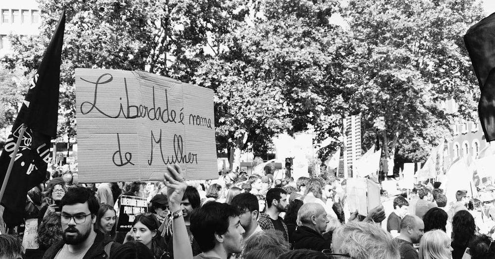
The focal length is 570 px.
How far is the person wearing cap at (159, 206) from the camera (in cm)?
673.8
